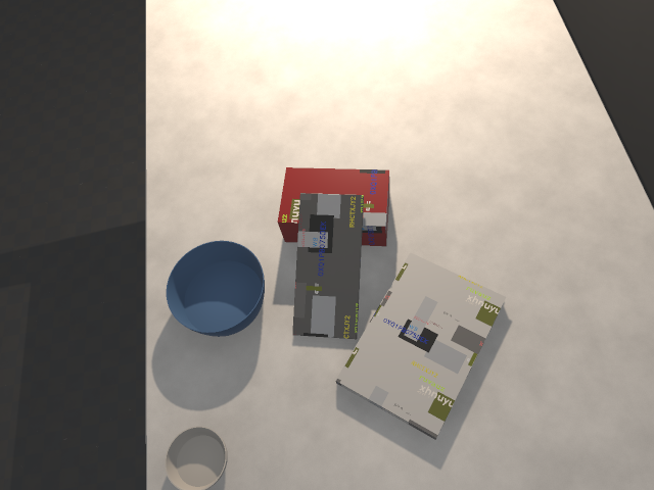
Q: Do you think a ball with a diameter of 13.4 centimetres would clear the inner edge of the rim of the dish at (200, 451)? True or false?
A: False
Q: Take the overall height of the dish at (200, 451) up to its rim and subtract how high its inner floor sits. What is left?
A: 1.8 centimetres
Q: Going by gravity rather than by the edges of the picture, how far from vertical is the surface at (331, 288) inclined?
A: 67 deg
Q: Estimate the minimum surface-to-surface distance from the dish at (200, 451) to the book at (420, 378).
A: 13.8 centimetres
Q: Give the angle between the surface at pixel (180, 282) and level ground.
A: 77 deg
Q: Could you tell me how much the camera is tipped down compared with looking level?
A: 62 deg
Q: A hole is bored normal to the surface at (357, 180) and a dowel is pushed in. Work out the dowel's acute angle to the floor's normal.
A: 0 deg
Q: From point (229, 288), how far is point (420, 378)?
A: 26.1 centimetres
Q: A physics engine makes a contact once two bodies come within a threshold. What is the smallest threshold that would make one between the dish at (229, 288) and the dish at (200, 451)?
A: 10.2 centimetres
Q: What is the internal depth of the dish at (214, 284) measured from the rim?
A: 3.9 centimetres
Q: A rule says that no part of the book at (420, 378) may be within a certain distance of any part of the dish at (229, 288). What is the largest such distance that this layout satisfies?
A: 12.2 centimetres
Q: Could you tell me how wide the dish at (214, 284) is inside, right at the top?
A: 11.7 centimetres
